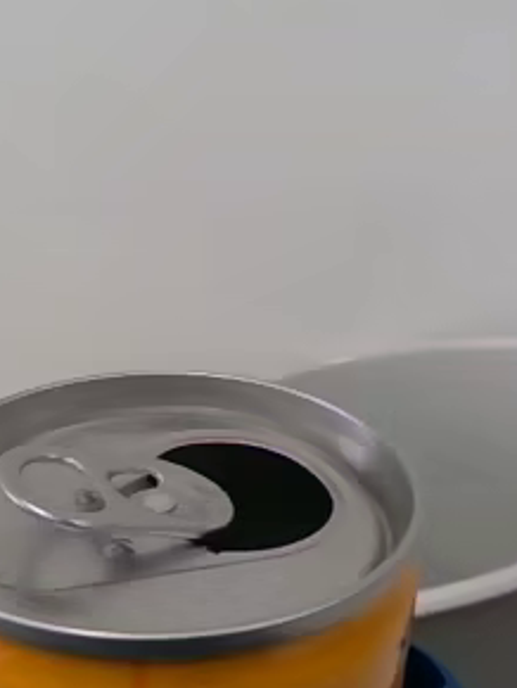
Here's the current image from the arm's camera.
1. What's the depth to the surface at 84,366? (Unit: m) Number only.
0.408
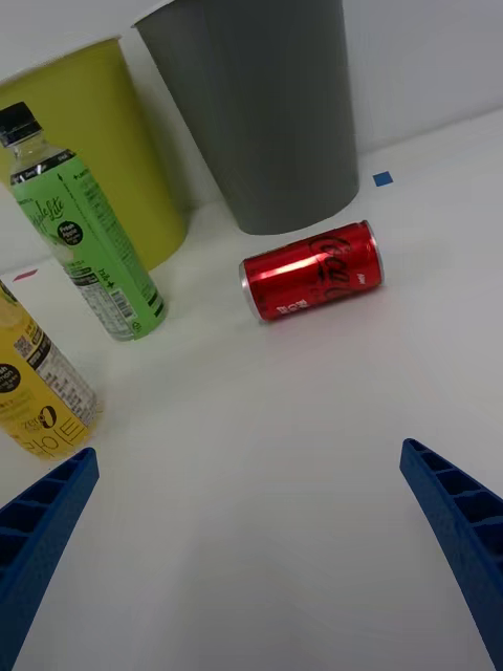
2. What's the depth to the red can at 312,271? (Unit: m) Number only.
0.306
